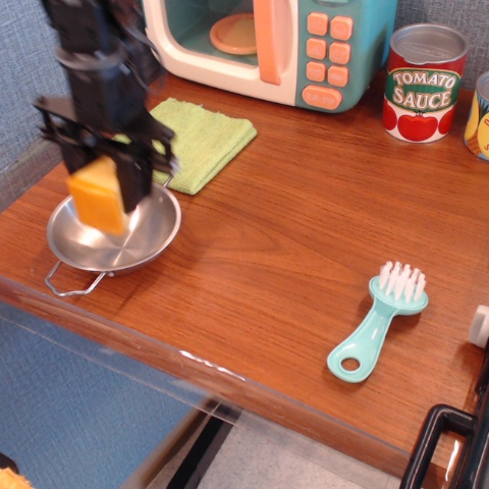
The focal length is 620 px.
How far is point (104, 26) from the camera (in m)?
0.352
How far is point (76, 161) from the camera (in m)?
0.417
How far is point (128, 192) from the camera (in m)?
0.418
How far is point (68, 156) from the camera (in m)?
0.417
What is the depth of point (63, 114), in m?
0.403
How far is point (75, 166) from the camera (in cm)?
42.0
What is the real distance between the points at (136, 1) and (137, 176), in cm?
10.8
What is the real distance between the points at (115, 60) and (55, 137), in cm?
8.9
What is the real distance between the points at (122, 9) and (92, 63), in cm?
3.6
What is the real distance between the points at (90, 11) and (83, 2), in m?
0.006
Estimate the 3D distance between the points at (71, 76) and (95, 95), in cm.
1.7
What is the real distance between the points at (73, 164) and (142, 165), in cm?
5.0
